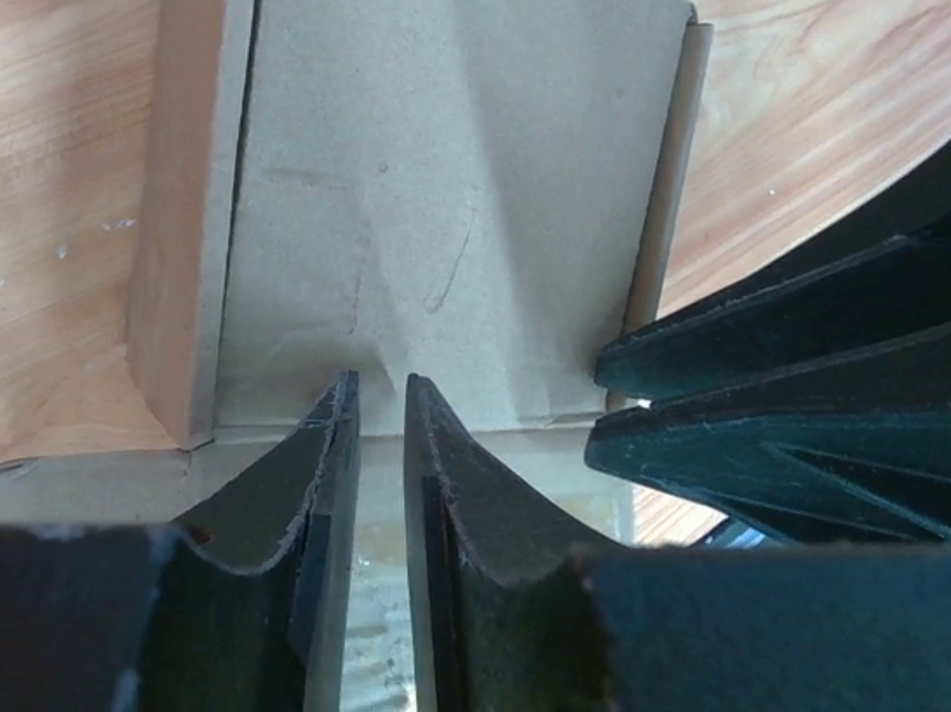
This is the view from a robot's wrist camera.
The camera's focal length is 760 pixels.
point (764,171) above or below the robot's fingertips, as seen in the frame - above
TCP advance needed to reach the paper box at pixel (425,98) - 4.1 centimeters
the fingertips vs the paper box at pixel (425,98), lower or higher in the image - lower
